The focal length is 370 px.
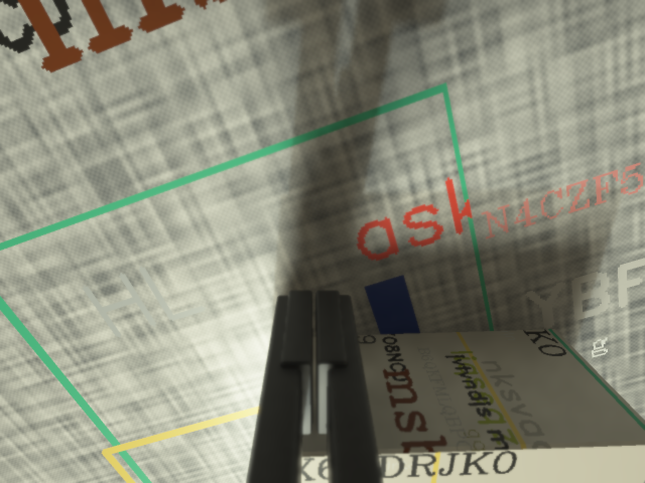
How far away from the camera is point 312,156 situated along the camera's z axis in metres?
0.107

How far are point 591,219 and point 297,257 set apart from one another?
0.307 ft

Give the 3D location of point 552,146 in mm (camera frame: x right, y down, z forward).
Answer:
(67, -28, 107)

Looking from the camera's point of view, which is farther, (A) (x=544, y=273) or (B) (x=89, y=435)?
(B) (x=89, y=435)

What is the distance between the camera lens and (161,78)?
0.321 feet

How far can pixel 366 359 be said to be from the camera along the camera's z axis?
4.70 inches

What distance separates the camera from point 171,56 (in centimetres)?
9.6

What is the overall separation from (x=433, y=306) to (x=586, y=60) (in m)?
0.083

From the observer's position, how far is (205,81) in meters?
0.098

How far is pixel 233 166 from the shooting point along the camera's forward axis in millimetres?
107

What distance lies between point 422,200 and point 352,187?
22mm

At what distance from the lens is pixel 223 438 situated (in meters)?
0.151

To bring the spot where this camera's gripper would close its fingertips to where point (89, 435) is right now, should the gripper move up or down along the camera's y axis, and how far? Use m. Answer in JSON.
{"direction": "down", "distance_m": 0.055}

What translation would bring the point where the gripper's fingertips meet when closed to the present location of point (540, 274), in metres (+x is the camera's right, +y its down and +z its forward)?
(0.076, -0.012, 0.018)

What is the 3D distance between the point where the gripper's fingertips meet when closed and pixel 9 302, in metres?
0.104

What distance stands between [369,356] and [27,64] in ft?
0.416

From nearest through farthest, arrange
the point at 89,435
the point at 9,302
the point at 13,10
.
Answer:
the point at 13,10
the point at 9,302
the point at 89,435

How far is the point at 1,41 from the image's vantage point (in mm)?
93

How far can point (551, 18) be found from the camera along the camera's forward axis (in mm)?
94

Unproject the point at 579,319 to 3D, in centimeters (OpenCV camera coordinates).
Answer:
(9.2, 2.8, 13.2)

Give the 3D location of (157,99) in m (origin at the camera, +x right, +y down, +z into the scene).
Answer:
(-0.045, -0.039, 0.100)

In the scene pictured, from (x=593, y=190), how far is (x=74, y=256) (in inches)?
6.42

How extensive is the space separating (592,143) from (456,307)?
2.53 inches

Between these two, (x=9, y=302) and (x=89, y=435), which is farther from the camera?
(x=89, y=435)

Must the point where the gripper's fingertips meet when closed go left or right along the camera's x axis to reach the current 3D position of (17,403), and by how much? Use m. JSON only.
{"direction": "left", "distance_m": 0.114}

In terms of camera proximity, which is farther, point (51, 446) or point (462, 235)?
point (51, 446)

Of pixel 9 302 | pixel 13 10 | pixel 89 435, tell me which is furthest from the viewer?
pixel 89 435
